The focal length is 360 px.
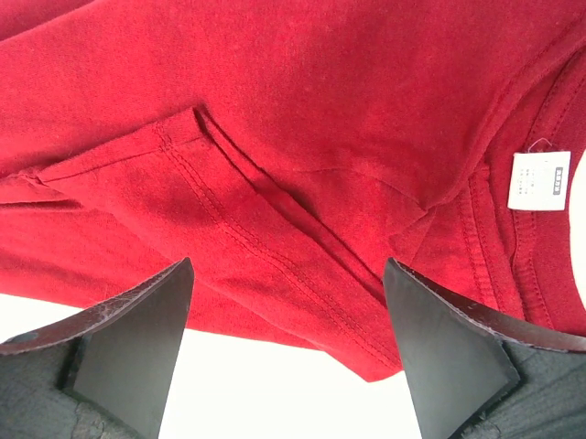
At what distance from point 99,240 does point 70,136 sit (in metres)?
0.07

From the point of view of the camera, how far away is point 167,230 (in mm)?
191

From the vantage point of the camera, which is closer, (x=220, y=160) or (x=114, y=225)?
(x=220, y=160)

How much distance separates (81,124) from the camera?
0.19 m

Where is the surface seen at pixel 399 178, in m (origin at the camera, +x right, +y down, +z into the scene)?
(0.051, -0.019, 0.167)

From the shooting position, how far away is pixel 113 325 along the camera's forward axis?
0.277ft

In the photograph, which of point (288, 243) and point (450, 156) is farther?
point (288, 243)

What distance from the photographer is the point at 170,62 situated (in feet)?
0.57

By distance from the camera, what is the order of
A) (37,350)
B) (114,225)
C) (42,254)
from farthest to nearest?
(42,254) > (114,225) > (37,350)

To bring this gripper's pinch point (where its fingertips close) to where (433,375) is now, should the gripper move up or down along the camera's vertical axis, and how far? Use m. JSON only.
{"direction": "down", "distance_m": 0.022}

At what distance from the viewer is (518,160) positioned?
0.16 m

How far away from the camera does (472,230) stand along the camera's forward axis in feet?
0.57

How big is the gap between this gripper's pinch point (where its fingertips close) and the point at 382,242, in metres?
0.06

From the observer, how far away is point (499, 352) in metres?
0.07

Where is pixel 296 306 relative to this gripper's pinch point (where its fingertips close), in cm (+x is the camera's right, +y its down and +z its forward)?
(0.5, 2.8, 5.3)

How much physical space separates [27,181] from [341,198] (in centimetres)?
18.0

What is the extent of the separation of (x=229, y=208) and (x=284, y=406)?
0.15m

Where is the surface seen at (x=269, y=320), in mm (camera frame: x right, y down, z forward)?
(-13, 59, 210)

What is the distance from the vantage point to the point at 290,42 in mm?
157

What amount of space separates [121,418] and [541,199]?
0.18 metres

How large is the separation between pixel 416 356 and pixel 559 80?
0.13m

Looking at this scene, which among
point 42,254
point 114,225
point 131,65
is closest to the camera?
point 131,65

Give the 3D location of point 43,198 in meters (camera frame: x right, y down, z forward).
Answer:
(-0.149, -0.013, 0.212)

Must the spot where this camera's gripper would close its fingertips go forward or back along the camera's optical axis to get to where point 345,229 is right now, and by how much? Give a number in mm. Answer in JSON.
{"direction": "forward", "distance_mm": 39}

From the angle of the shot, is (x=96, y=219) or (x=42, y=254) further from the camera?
(x=42, y=254)

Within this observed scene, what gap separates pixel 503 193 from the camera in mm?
166

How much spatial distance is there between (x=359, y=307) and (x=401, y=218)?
0.191ft
